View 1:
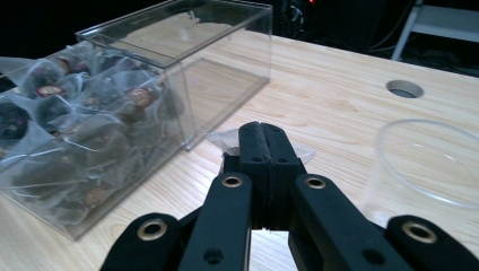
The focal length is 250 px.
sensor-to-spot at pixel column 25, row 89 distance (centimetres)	22.5
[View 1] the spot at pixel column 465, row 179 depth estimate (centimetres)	16.6
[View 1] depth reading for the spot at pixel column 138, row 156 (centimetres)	23.8
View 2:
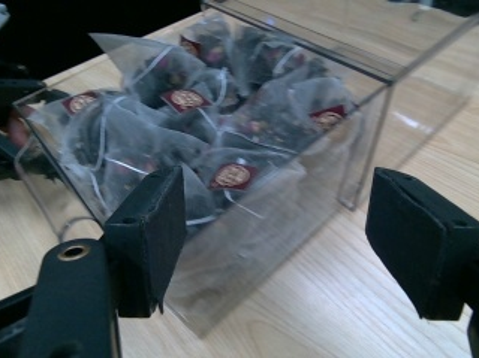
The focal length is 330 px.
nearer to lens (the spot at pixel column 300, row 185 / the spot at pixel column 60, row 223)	spot at pixel column 300, row 185
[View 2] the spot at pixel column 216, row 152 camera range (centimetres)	16.2
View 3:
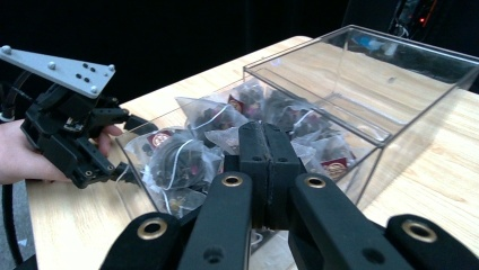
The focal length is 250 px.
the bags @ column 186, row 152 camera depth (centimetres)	18.3
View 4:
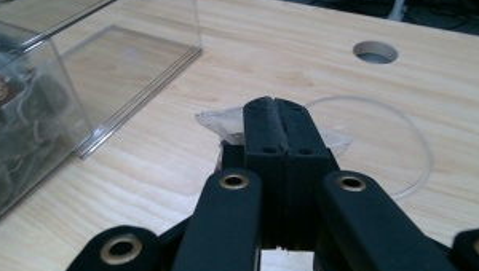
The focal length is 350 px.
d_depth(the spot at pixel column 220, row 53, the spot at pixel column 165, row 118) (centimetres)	7.6
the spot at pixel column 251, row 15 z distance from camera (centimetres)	46.9
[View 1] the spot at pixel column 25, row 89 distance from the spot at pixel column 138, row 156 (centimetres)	11.8
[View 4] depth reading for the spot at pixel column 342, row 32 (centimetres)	42.5
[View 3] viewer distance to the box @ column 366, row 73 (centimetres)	34.3
